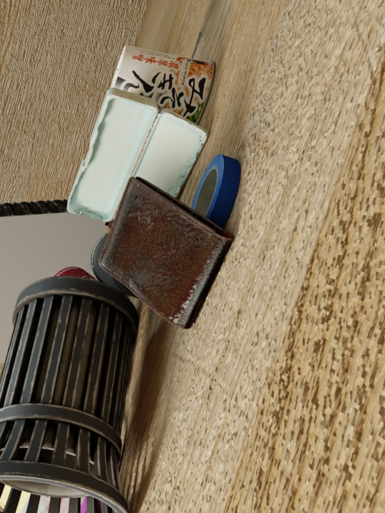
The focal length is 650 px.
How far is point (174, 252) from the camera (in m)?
0.585
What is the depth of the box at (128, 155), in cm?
84.4
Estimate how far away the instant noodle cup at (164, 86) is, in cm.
90.7
